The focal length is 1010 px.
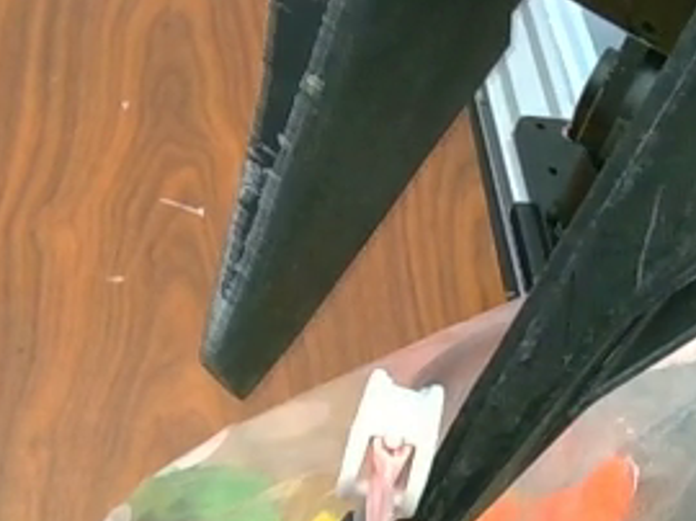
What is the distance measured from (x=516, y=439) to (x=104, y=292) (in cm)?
41.2

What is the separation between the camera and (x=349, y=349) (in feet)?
1.666

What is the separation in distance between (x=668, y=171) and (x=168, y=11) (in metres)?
0.599

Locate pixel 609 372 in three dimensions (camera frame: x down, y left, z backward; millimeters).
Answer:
(14, -33, -122)

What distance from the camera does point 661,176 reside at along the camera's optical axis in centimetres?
9.8

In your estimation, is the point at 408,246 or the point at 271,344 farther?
the point at 408,246

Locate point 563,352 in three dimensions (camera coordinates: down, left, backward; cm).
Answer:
(1.0, -2.4, -10.9)

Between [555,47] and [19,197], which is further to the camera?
[555,47]

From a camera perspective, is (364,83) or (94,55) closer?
(364,83)

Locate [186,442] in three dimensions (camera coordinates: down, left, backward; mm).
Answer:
(82, 72, -455)

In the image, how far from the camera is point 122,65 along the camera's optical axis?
2.029ft

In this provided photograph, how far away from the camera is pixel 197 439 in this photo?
0.456 meters

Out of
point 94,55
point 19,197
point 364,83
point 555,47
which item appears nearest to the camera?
point 364,83

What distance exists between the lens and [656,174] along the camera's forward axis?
3.88 inches

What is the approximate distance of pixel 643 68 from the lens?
17.80 inches

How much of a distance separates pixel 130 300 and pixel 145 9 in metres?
0.233

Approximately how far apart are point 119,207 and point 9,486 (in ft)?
0.556

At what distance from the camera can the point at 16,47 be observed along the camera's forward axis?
61.1cm

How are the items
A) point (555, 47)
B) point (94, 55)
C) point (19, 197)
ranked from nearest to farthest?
point (19, 197) < point (94, 55) < point (555, 47)

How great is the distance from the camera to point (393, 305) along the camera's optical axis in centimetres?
53.3

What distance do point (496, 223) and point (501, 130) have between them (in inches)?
3.32

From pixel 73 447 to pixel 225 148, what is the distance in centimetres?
20.9

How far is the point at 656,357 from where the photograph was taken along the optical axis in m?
0.126
